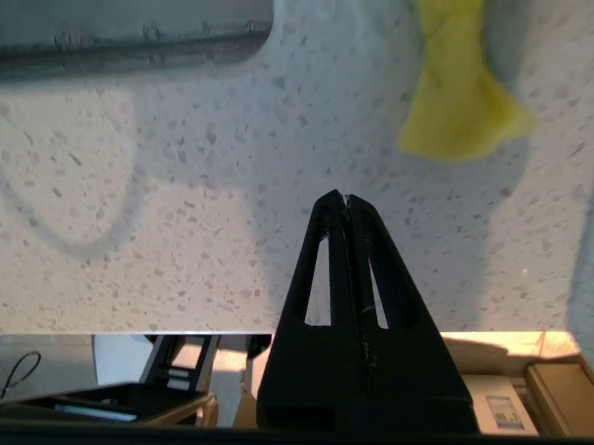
the spot at (512,301) camera range = 14.8 cm
distance from camera to the spot at (126,340) = 104.2 cm
the spot at (435,104) distance from viewpoint = 12.0 cm
